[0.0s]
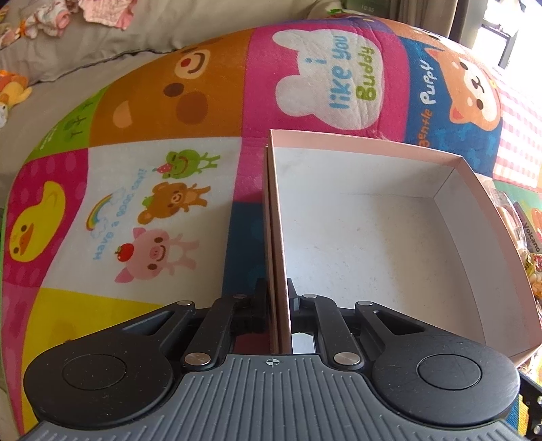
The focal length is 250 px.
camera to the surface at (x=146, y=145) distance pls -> I'd say 25.6 cm.
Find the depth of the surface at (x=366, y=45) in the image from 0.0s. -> The camera is 24.1 cm from the surface at (x=366, y=45) in the image from 0.0s.
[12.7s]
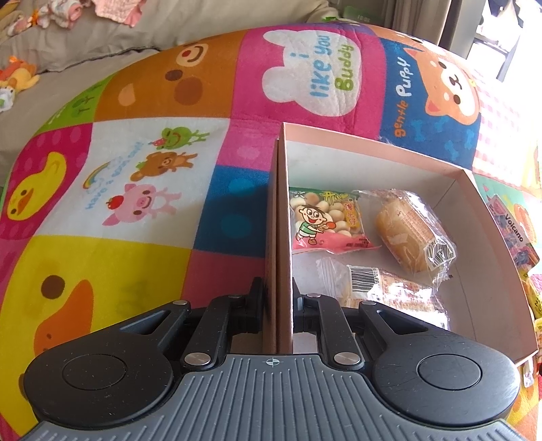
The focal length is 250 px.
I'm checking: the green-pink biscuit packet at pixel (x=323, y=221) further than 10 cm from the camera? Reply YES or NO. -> YES
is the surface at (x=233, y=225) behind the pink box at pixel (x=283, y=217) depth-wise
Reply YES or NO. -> YES
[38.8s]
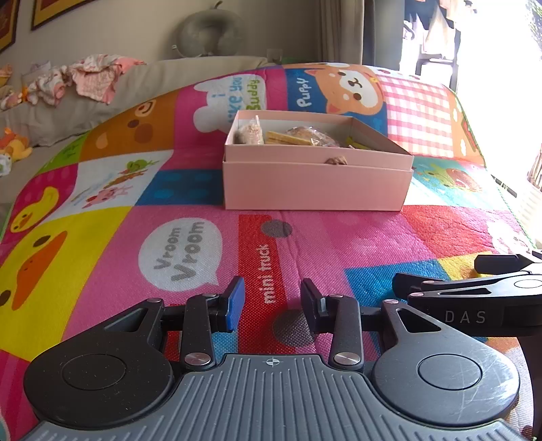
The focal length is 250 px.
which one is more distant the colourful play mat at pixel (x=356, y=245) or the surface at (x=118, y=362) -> The colourful play mat at pixel (x=356, y=245) is further.
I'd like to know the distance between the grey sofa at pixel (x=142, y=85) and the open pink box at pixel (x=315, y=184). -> Somewhere around 102.8 cm.
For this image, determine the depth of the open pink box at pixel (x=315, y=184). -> Looks like 24.4 cm.
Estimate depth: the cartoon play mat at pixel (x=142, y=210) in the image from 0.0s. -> The depth is 21.7 cm.
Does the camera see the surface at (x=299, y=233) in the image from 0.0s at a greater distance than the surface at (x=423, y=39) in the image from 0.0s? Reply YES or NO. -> NO
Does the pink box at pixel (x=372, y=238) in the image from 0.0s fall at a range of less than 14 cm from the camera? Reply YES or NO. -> NO
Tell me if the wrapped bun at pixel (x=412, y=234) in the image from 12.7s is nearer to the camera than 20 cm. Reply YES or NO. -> YES
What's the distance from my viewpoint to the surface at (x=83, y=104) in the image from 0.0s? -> Close to 26.3 cm.
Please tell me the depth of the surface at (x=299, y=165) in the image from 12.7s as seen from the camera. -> Around 20.8 cm.
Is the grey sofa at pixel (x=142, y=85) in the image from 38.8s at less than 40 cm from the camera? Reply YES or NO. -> NO
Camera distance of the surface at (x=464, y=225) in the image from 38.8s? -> The depth is 25.5 cm.
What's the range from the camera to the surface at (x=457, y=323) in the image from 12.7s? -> About 15.6 cm.
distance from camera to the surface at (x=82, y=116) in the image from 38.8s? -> The camera is 86.9 cm from the surface at (x=82, y=116) in the image from 38.8s.
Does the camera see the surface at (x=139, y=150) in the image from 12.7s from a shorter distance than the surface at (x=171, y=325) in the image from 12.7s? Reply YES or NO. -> NO
